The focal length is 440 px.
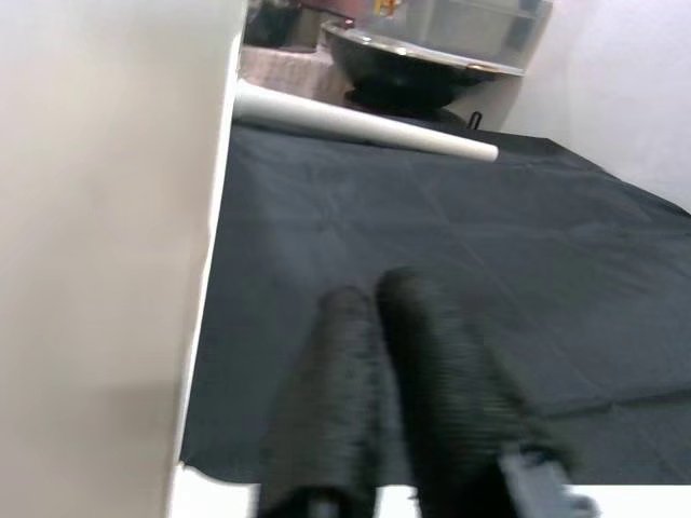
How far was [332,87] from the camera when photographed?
0.974 metres

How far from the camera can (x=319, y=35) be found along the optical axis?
3.445 feet

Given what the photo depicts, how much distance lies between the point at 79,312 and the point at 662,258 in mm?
562

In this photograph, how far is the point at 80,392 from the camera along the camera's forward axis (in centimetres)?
7.3

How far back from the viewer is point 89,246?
0.070 m

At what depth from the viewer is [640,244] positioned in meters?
0.500

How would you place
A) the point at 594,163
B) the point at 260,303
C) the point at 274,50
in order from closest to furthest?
the point at 260,303 < the point at 594,163 < the point at 274,50

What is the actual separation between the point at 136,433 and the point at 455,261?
1.061 feet

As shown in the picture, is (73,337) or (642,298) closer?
(73,337)

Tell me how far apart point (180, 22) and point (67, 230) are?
1.79 inches

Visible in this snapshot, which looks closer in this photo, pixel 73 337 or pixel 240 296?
pixel 73 337

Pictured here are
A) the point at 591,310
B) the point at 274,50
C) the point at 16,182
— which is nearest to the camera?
the point at 16,182

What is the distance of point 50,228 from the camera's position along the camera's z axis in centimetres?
6.9

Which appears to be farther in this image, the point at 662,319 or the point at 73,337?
the point at 662,319

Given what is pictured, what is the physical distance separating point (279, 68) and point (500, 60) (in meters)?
0.481

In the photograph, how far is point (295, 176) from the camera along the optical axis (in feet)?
1.463

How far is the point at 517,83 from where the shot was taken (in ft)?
2.936

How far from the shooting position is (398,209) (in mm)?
434

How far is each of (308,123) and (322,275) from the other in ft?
1.002

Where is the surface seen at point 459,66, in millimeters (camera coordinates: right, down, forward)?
(196, -346, 793)

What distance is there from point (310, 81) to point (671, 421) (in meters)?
0.976

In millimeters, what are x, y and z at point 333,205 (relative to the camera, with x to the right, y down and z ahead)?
(-16, -49, 412)

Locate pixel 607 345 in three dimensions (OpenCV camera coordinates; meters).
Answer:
(0.186, 0.063, 0.318)
